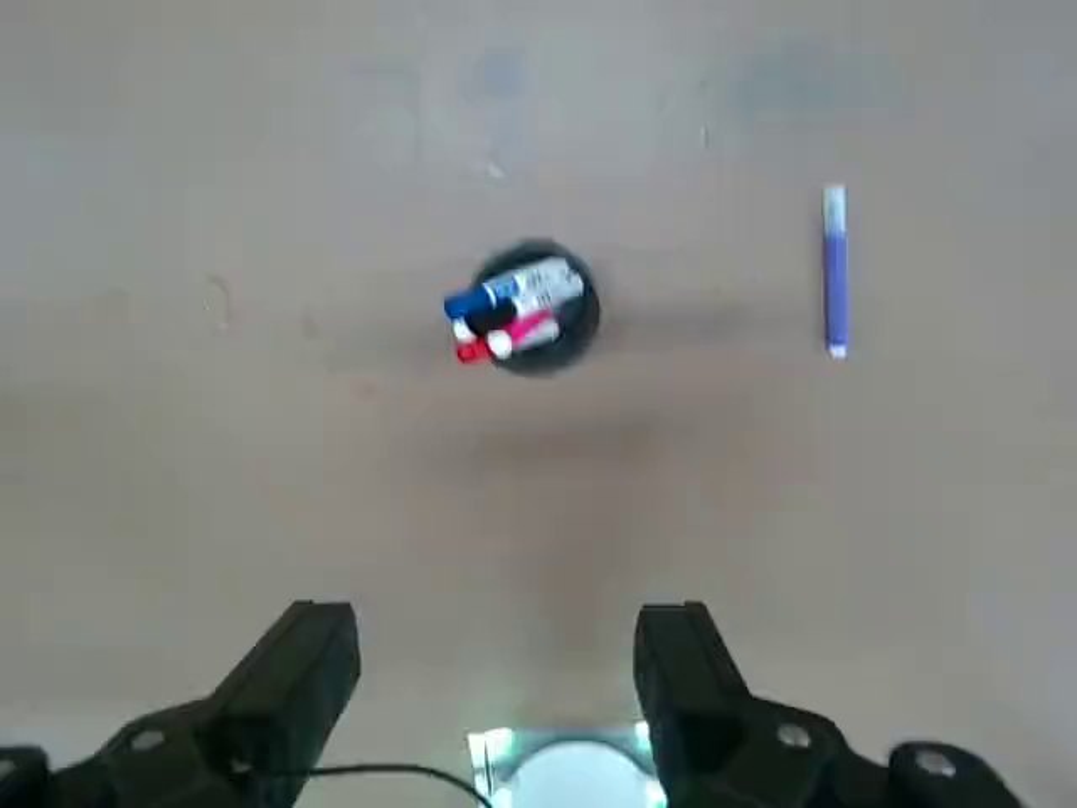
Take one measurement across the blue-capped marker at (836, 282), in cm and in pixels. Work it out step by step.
Physical span ≈ 13.7 cm
Endpoints: (835, 185), (837, 357)
Apparent span = √((837 − 835)² + (357 − 185)²) = 172 px
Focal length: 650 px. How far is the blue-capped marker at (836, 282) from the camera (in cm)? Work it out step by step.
Depth = focal length × physical span ÷ apparent span = 650 × 13.7 ÷ 172 = 51.8 cm
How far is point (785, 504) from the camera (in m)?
0.588
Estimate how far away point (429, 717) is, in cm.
67.3
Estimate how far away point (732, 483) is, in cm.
58.3
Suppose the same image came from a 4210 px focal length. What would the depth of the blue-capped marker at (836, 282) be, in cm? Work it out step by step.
Depth = focal length × physical span ÷ apparent span = 4210 × 13.7 ÷ 172 = 335.3 cm
